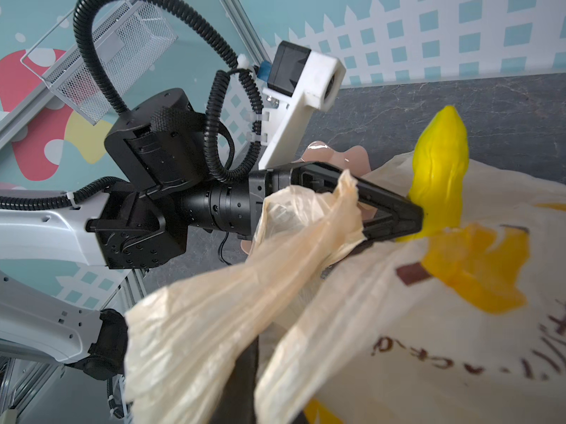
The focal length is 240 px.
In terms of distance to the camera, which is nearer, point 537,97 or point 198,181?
point 198,181

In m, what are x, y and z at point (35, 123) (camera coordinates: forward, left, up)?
(0.455, 0.538, 0.179)

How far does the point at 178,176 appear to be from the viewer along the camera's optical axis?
7.31 inches

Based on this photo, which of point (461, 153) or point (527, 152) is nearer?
point (461, 153)

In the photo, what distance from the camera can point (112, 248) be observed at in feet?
0.68

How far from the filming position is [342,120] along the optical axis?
56.5 cm

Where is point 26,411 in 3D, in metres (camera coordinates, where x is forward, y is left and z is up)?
(0.567, 0.666, -0.488)

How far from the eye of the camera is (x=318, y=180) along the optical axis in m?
0.17

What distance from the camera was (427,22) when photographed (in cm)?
45.1

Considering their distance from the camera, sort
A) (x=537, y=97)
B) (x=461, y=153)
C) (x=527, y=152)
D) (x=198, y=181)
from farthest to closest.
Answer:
(x=537, y=97) → (x=527, y=152) → (x=198, y=181) → (x=461, y=153)

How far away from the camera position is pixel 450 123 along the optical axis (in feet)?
0.50

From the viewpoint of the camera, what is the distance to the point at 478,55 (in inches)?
17.78

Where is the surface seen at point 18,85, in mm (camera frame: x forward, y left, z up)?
(422, 541, 243)

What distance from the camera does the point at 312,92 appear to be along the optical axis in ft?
0.54

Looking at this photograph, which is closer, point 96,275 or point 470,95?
point 470,95

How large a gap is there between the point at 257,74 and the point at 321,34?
20.62 inches

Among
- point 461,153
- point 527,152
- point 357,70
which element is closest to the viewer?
point 461,153

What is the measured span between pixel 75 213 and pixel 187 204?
0.10m

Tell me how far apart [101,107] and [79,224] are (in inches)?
14.62

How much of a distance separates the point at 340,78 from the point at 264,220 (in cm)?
11.4

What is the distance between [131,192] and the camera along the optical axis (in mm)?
228

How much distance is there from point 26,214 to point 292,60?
0.850 ft

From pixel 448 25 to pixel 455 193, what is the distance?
0.45 m
